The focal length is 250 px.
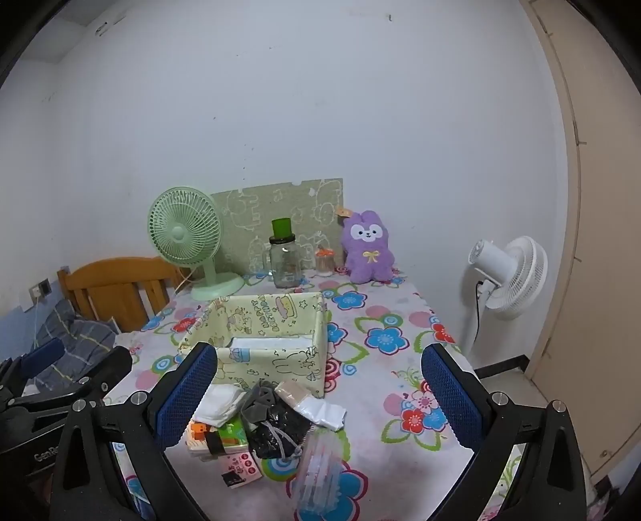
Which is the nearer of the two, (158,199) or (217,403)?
(217,403)

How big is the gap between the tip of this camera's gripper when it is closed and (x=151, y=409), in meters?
0.091

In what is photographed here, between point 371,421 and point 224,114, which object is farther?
point 224,114

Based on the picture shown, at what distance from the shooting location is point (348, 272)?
29.22 inches

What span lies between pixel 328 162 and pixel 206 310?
546 millimetres

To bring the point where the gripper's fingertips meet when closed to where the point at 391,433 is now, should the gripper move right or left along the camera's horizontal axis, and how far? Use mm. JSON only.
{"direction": "right", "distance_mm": 88}

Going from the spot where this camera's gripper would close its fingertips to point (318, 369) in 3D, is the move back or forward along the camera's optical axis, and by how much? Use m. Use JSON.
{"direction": "forward", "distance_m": 0.155}

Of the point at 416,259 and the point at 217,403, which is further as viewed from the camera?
the point at 416,259

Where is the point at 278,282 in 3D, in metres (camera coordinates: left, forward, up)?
(0.111, 0.676, -0.022)

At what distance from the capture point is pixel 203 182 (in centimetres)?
69.9

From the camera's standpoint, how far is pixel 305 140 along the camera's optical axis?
2.162 feet

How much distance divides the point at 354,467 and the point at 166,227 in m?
0.618

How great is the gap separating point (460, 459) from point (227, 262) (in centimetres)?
81.3

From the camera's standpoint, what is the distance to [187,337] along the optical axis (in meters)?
0.311

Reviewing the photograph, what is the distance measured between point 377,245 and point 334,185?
0.746 ft

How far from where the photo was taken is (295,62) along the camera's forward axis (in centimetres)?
55.6

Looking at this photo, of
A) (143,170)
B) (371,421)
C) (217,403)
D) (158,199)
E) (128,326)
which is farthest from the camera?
(128,326)

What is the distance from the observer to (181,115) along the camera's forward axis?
0.605 meters

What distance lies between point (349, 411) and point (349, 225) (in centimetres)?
52.1

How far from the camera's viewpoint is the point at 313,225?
757 mm

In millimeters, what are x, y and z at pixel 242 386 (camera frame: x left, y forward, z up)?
(105, 305, -155)

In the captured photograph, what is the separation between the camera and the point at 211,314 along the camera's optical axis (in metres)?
0.386

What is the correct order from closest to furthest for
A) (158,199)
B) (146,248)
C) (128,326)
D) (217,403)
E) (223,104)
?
1. (217,403)
2. (158,199)
3. (223,104)
4. (146,248)
5. (128,326)

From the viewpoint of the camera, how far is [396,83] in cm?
57.9

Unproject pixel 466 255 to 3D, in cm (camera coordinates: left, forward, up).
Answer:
(-53.7, 78.3, 7.0)

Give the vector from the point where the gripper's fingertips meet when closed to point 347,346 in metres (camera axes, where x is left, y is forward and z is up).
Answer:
(-0.050, 0.293, -0.089)

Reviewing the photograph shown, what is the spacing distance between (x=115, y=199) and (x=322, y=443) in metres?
1.048
